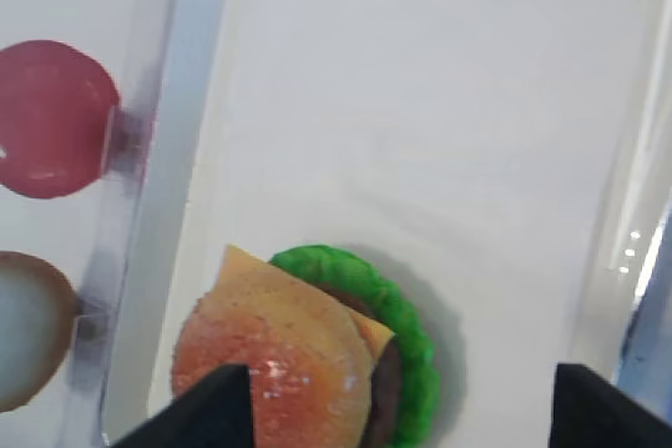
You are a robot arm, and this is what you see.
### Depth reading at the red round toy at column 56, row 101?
about 308 millimeters

